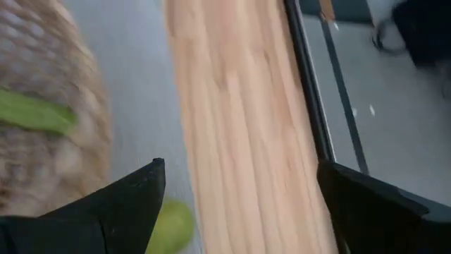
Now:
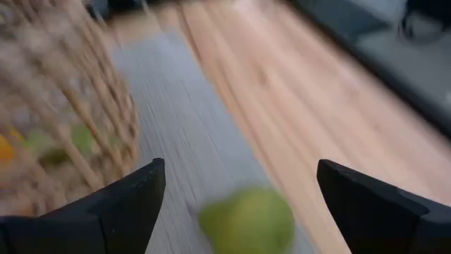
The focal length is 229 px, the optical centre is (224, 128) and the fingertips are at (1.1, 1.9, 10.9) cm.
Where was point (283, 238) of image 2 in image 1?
[180, 244]
